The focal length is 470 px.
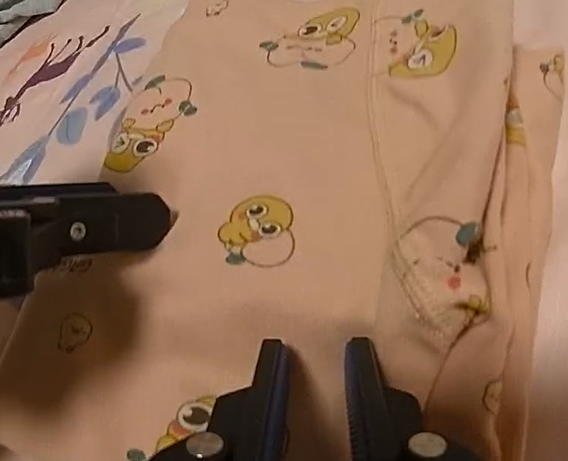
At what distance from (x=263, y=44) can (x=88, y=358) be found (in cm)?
14.8

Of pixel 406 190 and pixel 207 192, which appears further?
pixel 207 192

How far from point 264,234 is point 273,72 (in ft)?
0.26

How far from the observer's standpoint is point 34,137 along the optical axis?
281 millimetres

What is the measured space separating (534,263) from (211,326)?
0.09m

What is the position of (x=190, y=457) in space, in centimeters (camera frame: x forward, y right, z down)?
(7.3, -1.7, 3.9)

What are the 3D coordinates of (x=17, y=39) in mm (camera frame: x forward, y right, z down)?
(460, -321, -225)

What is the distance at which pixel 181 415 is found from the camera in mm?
118

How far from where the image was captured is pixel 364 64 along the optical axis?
6.67 inches

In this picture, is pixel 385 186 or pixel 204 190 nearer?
pixel 385 186

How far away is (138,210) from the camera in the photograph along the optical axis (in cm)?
14.4

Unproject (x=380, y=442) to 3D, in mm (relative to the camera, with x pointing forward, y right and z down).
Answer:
(77, 17, 38)

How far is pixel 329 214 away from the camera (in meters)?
0.14

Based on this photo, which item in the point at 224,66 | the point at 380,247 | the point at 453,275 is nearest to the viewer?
the point at 453,275

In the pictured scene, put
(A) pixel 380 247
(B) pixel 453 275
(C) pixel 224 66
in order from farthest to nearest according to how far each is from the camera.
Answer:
(C) pixel 224 66 > (A) pixel 380 247 > (B) pixel 453 275

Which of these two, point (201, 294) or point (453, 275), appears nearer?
point (453, 275)

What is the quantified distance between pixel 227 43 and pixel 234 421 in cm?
17.1

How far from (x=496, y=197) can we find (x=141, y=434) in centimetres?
11.6

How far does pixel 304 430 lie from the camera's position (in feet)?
0.35

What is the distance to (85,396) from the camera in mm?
128

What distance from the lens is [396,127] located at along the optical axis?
142 mm

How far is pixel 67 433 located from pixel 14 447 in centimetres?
2.4

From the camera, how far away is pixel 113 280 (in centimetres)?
14.6
